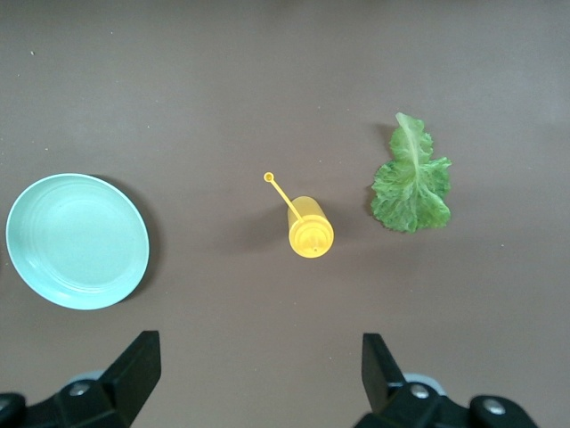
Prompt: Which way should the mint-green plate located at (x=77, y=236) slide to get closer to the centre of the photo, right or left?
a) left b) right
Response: b

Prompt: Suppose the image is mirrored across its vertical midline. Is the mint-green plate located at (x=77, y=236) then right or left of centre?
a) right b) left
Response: a

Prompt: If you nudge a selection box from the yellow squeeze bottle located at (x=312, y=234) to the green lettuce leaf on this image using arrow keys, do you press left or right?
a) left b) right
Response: b

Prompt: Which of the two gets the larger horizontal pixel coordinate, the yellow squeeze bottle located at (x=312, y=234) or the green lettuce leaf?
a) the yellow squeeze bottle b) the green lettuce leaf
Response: b

